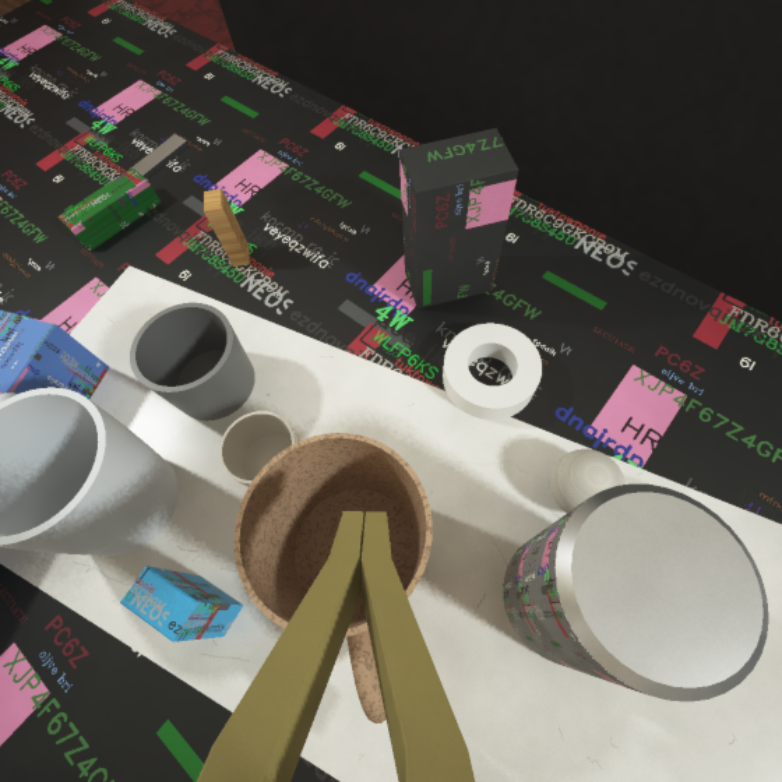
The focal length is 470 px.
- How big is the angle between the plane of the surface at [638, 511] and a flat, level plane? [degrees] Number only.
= 0
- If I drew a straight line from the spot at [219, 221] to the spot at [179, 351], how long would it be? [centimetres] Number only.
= 9.7
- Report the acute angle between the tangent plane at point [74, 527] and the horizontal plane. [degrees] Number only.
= 89
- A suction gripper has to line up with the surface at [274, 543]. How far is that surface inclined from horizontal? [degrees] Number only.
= 87
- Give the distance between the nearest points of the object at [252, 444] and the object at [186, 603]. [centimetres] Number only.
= 5.4
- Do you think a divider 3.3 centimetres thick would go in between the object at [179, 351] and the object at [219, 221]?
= Yep.
